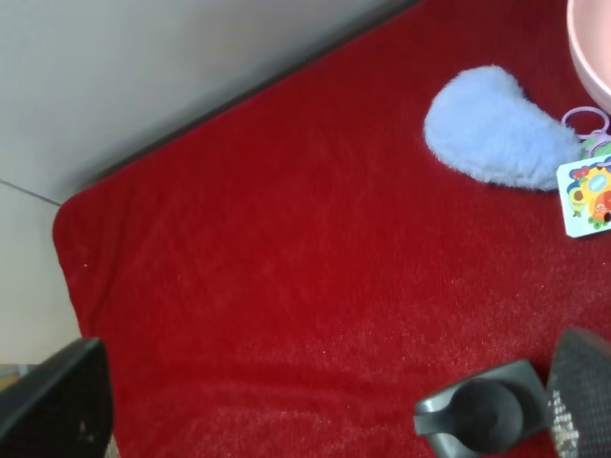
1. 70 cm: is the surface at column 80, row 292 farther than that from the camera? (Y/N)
N.
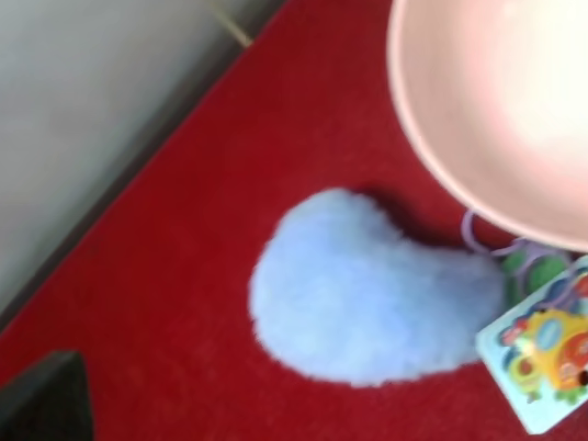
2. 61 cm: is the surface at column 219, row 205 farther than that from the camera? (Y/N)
N.
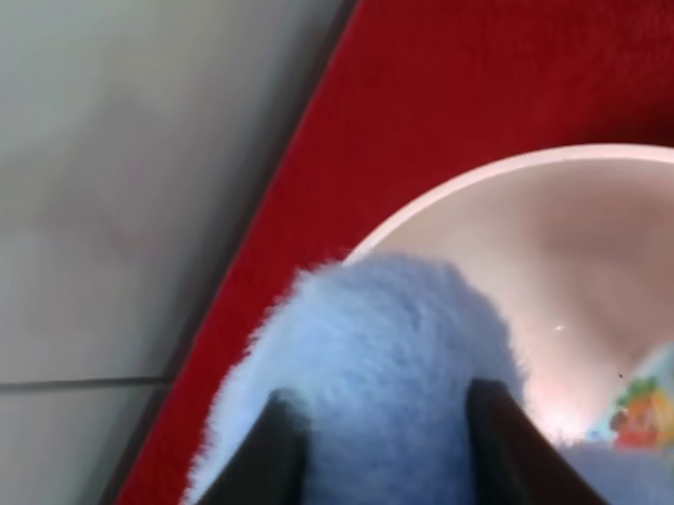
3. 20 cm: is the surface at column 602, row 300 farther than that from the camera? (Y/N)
Y.
